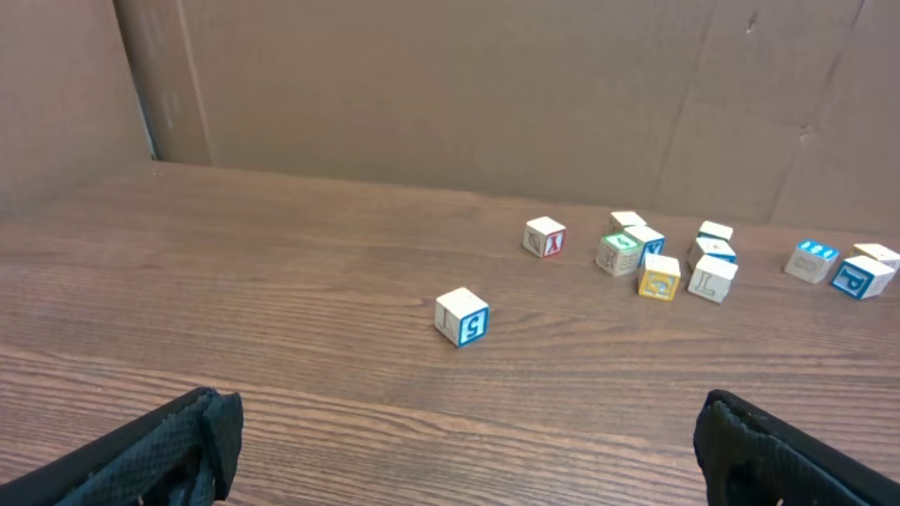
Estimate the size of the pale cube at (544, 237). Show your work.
Actual span ≈ 4.2 cm
Endpoints: (544, 217), (544, 256)
Span in the image = 256 − 217 = 39 px
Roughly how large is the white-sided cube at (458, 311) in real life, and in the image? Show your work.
Actual span ≈ 4.5 cm
Endpoints: (441, 295), (482, 335)
Span in the image = √((482 − 441)² + (335 − 295)²) = 57 px
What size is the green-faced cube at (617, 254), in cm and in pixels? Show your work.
Actual span ≈ 4.0 cm
Endpoints: (598, 254), (640, 254)
Span in the image = 640 − 598 = 42 px
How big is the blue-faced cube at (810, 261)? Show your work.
Actual span ≈ 4.0 cm
Endpoints: (801, 279), (821, 244)
Span in the image = √((821 − 801)² + (279 − 244)²) = 40 px
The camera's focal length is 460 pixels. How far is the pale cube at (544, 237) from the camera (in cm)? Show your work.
Depth = focal length × actual span ÷ span in the image = 460 × 4.2 ÷ 39 = 49.5 cm
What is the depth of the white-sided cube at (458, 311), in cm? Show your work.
Depth = focal length × actual span ÷ span in the image = 460 × 4.5 ÷ 57 = 36.3 cm
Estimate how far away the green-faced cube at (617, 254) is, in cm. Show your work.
Depth = focal length × actual span ÷ span in the image = 460 × 4.0 ÷ 42 = 43.8 cm
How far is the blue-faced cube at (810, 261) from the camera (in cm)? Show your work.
Depth = focal length × actual span ÷ span in the image = 460 × 4.0 ÷ 40 = 46.0 cm
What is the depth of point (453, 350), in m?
0.353
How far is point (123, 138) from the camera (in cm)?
66.4
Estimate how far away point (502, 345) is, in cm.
36.2
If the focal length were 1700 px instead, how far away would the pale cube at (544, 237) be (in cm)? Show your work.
Depth = focal length × actual span ÷ span in the image = 1700 × 4.2 ÷ 39 = 183.1 cm
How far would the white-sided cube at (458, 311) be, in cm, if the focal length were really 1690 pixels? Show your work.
Depth = focal length × actual span ÷ span in the image = 1690 × 4.5 ÷ 57 = 133.4 cm
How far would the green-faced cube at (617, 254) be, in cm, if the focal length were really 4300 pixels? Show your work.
Depth = focal length × actual span ÷ span in the image = 4300 × 4.0 ÷ 42 = 409.5 cm
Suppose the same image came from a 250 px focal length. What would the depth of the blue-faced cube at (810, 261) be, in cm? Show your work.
Depth = focal length × actual span ÷ span in the image = 250 × 4.0 ÷ 40 = 25.0 cm
